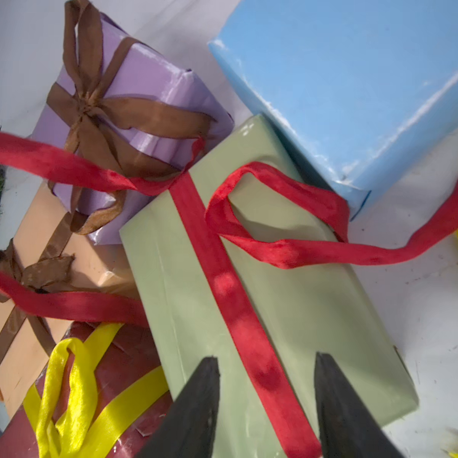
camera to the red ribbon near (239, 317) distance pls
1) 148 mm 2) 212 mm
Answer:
1
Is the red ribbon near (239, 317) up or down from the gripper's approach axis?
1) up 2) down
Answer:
2
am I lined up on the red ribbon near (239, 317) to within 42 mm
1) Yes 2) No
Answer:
1
